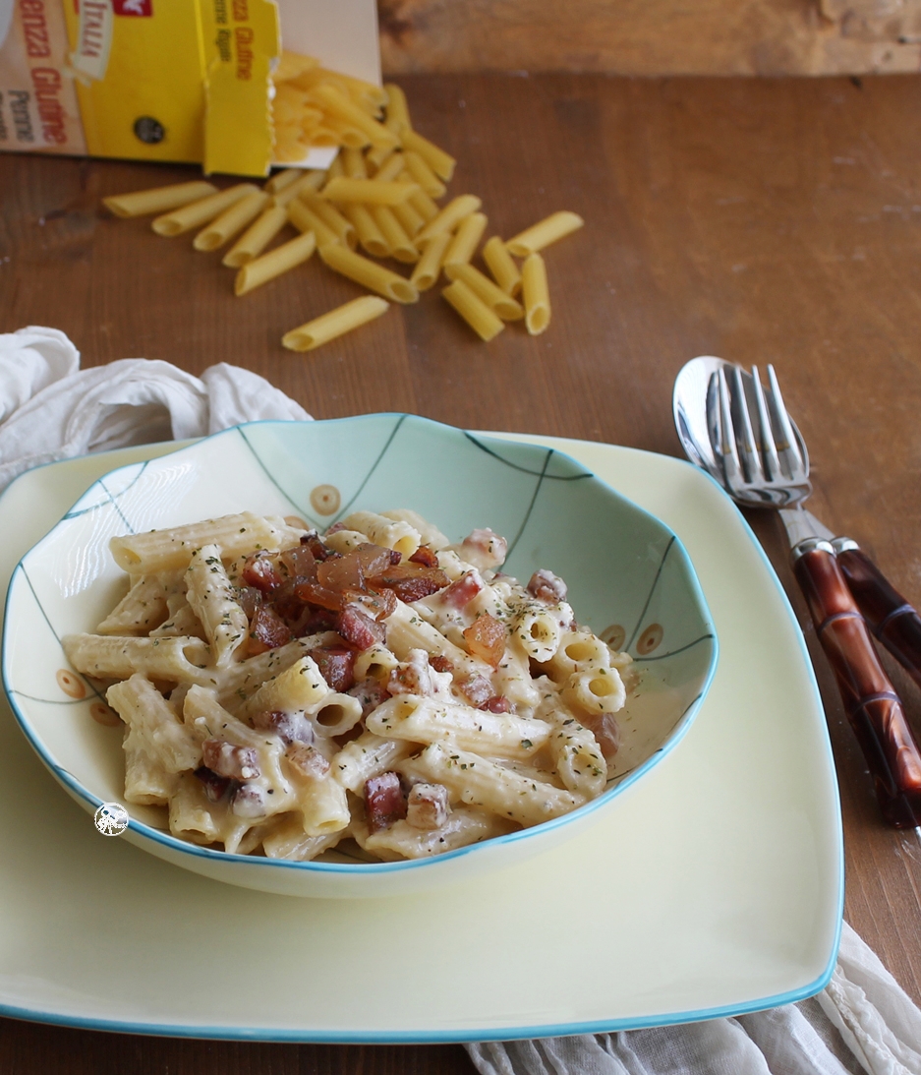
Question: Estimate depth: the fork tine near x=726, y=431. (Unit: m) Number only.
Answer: 0.573

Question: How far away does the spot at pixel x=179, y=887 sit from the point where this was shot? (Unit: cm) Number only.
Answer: 41.0

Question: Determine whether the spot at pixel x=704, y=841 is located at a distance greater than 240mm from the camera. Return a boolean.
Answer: true

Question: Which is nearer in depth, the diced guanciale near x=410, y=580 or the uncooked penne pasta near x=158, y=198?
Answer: diced guanciale

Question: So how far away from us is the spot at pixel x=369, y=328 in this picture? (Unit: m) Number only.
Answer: 0.639

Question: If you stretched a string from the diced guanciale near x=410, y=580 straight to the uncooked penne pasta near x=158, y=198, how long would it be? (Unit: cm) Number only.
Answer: 29.8

